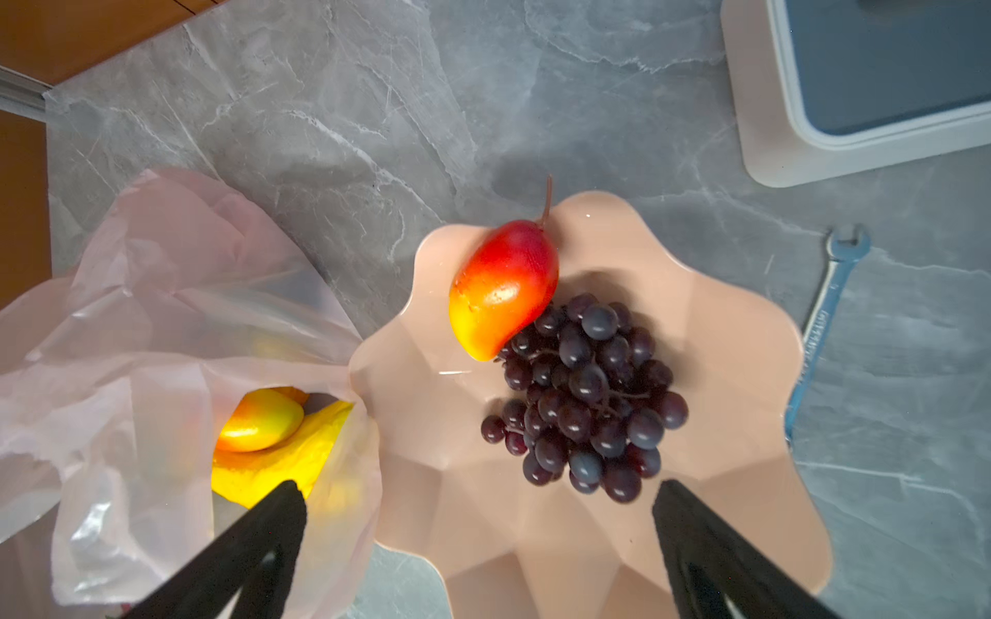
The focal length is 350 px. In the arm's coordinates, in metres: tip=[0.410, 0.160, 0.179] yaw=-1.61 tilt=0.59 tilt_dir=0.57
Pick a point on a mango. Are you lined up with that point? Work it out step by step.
Mango: at (504, 289)
Going straight down, the gripper lands at: (548, 398)
Error right in the picture ≈ -0.019 m
Error up in the picture ≈ 0.056 m
Picture right, in the arm's axes = (cos(yaw), sin(yaw)) = (cos(-1.61), sin(-1.61)) = (-0.039, -0.999)
Picture up, in the arm's axes = (-sin(yaw), cos(yaw)) = (0.999, -0.039)
Move = error right * picture right + error up * picture up = -0.019 * (-0.039, -0.999) + 0.056 * (0.999, -0.039) = (0.057, 0.017) m
Target = tip + move = (0.410, 0.160) + (0.057, 0.017) = (0.467, 0.177) m
Distance to move = sqrt(0.057^2 + 0.017^2) = 0.059 m
Lined up (within 0.02 m)? 0.059 >= 0.02, so no
